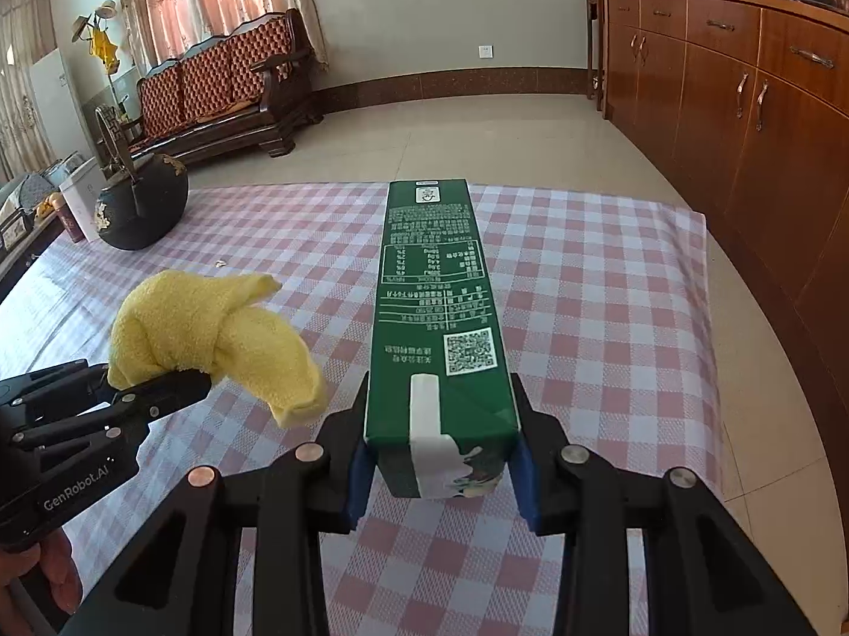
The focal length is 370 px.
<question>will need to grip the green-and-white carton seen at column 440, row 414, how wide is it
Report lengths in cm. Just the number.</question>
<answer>3.7</answer>
